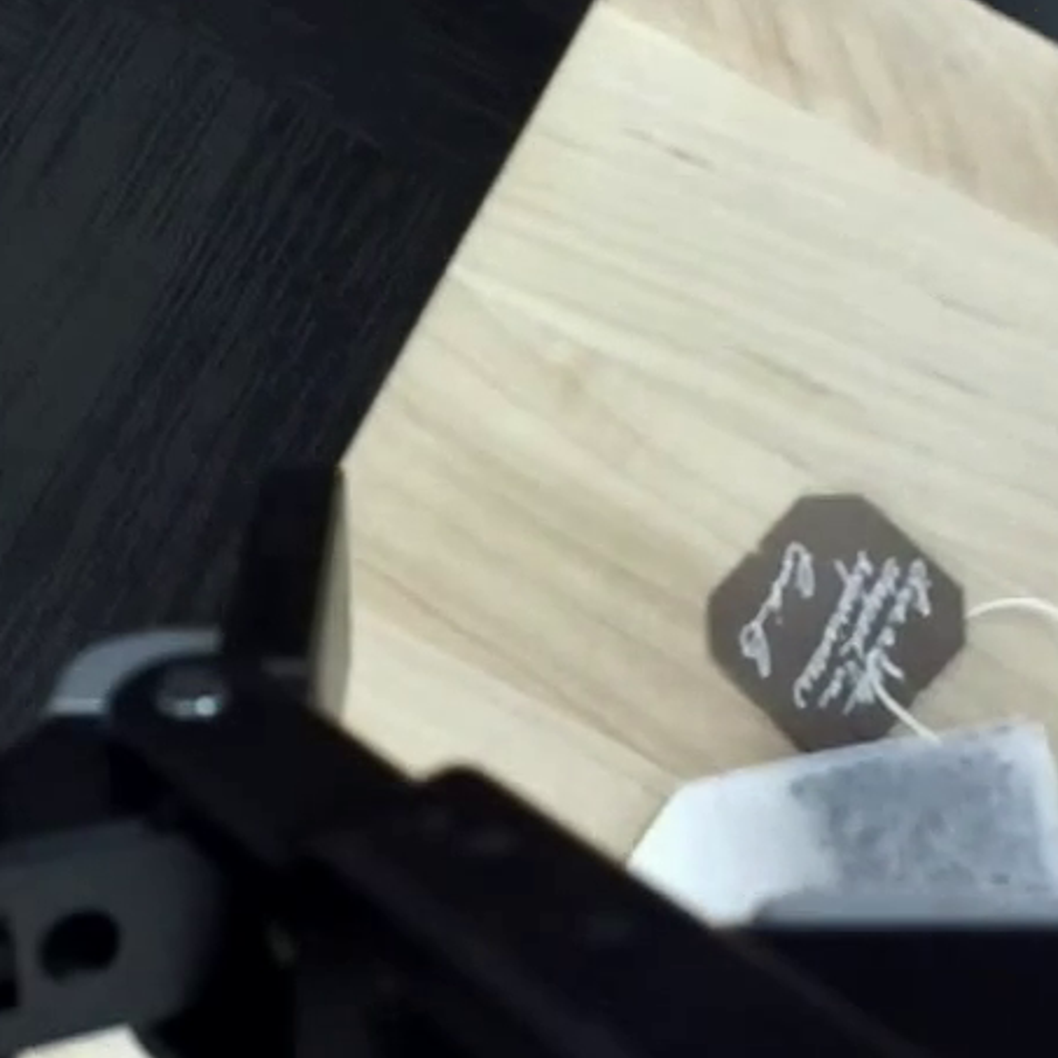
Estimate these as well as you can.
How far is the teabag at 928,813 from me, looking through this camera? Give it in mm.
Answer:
Close to 206 mm.
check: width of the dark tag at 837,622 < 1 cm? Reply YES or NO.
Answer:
NO
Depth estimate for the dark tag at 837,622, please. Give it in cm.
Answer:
About 22 cm from the camera.
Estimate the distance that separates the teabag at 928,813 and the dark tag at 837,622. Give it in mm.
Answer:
It comes to 25 mm.
